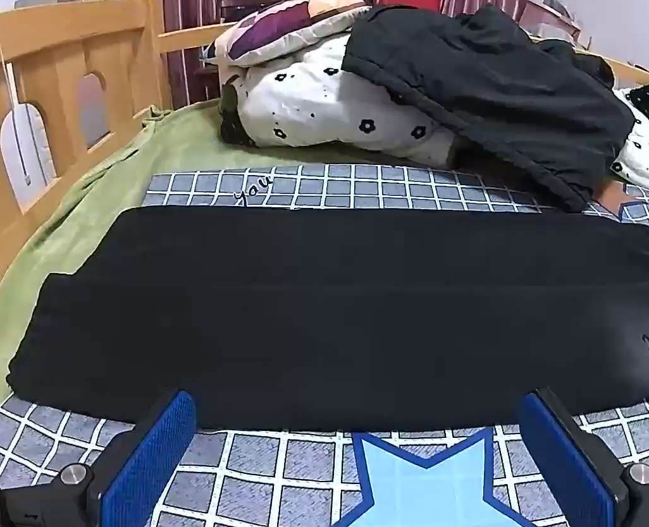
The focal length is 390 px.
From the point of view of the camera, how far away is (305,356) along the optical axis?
1.081ft

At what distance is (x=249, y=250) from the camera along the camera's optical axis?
460 mm

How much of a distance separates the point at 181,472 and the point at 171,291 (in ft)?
0.637

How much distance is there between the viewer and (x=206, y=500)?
0.759ft

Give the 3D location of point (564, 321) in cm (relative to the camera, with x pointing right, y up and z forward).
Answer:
(23.9, -5.6, 33.3)

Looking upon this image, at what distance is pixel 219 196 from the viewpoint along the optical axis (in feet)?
1.952

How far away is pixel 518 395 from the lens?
0.284 meters

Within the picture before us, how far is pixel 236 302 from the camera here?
1.248 feet

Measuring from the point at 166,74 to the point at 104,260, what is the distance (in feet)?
2.643

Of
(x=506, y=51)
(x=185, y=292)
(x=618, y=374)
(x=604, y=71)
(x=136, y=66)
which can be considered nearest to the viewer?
(x=618, y=374)

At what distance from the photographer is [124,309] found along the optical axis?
0.364m

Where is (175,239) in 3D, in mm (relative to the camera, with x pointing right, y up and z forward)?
(-195, 32, 484)

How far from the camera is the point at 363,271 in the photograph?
1.415 ft

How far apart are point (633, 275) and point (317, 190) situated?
48.4 centimetres

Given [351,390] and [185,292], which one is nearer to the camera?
[351,390]

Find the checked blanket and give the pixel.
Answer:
(263,512)

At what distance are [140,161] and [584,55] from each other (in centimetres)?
111.3

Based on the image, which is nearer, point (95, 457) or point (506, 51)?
point (95, 457)
